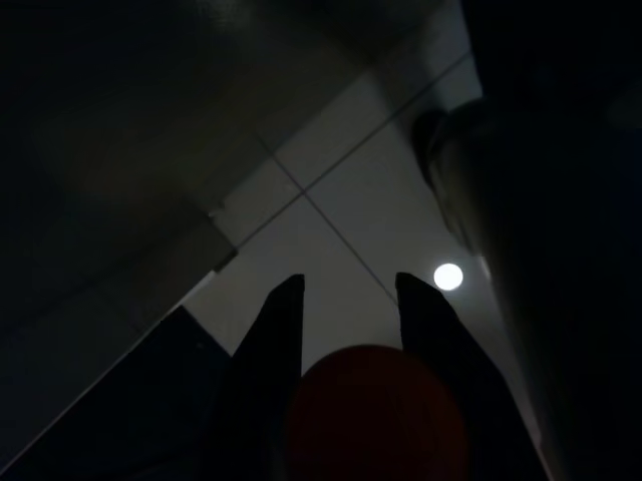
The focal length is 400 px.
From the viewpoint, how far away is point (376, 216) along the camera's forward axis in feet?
2.182

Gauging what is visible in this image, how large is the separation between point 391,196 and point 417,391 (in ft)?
1.982

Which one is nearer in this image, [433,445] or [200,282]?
[433,445]

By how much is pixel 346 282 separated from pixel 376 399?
642 millimetres

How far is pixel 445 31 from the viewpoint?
55.8cm

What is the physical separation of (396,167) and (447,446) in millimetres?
607

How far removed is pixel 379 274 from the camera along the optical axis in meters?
0.693

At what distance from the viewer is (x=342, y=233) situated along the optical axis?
0.681 meters

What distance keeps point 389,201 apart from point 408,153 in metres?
0.082

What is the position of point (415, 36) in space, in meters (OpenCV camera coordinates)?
(0.133, -0.291, 0.570)

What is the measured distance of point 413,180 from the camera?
646mm

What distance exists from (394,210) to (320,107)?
20.1cm

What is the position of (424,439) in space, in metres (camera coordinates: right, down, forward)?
(0.016, 0.030, 0.061)

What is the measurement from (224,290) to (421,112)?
0.452 m

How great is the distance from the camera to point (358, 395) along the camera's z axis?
0.214ft

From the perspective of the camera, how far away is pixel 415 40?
57.2 centimetres

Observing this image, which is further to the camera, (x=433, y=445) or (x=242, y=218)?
(x=242, y=218)

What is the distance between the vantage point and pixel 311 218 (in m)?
0.682

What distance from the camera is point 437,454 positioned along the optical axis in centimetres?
6.0

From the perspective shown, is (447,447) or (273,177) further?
(273,177)

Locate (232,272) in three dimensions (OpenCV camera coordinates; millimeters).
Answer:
(-161, 56, 722)
